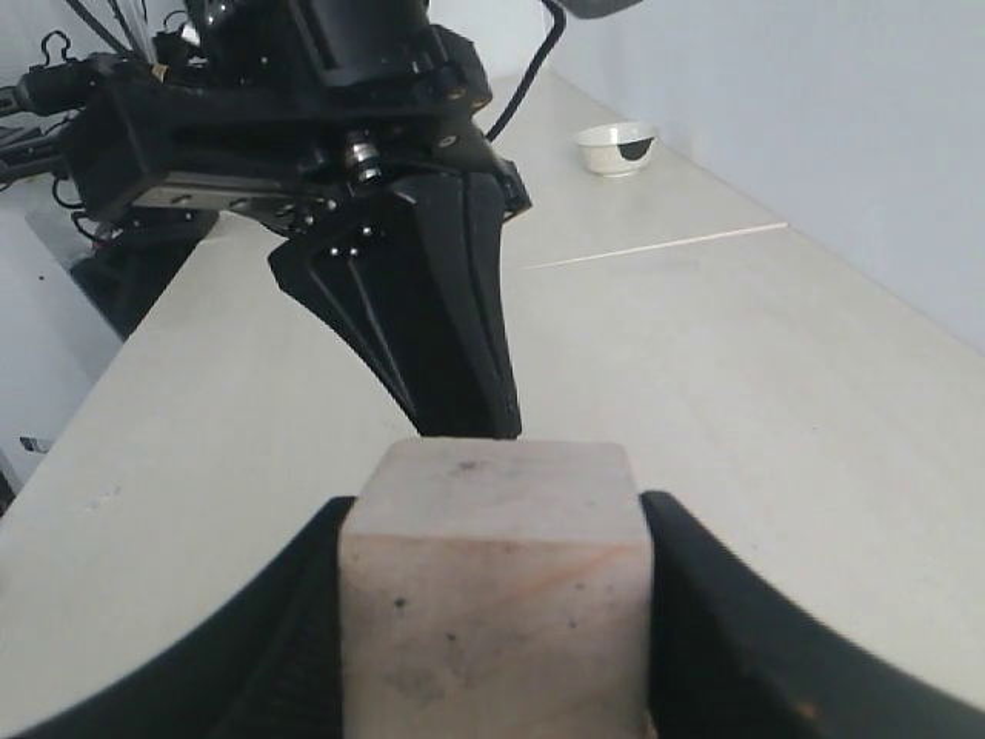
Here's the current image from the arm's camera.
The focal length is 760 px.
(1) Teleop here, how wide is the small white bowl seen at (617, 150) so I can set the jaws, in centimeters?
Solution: Around 9.5 centimeters across.
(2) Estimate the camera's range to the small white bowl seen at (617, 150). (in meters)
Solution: Close to 1.052 meters.
